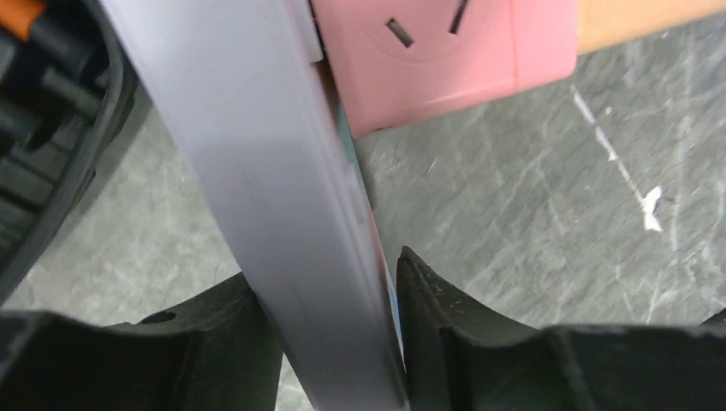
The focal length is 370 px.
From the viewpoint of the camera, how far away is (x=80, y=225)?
155mm

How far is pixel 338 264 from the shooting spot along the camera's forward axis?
90 millimetres

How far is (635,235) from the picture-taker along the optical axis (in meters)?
0.210

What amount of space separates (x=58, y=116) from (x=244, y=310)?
0.318 ft

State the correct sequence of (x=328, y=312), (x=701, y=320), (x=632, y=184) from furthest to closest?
(x=701, y=320) > (x=632, y=184) > (x=328, y=312)

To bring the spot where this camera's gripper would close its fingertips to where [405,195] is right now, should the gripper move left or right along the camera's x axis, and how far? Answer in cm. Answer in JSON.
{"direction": "right", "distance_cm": 2.6}

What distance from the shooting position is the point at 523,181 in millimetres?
182

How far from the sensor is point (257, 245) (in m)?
0.087

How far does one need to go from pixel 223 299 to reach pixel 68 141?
0.290 ft

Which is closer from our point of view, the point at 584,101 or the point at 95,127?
the point at 95,127

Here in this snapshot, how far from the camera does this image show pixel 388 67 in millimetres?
87

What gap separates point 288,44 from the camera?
0.068m

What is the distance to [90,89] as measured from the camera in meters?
0.118

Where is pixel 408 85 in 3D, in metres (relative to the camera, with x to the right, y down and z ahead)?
(0.011, -0.030, 0.090)

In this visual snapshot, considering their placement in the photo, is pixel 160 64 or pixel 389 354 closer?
pixel 160 64

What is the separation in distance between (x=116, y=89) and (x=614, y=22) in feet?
0.446

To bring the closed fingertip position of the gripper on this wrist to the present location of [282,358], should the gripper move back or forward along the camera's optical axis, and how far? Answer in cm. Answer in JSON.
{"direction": "back", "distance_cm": 2.8}

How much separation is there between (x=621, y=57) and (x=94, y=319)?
273 millimetres

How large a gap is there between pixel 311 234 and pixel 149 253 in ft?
0.383

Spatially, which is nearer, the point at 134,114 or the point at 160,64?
the point at 160,64

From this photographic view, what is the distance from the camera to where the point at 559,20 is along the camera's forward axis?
0.279 ft

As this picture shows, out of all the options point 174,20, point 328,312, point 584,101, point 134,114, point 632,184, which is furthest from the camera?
point 632,184

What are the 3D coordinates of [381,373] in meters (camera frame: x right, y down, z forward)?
(0.006, 0.048, 0.107)

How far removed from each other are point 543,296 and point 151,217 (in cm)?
21.3

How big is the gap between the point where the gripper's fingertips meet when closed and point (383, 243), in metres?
0.039

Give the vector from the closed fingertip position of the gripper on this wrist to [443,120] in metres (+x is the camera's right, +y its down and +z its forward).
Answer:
(0.042, -0.056, 0.012)

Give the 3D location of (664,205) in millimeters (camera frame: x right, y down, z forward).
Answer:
(169, -1, 204)
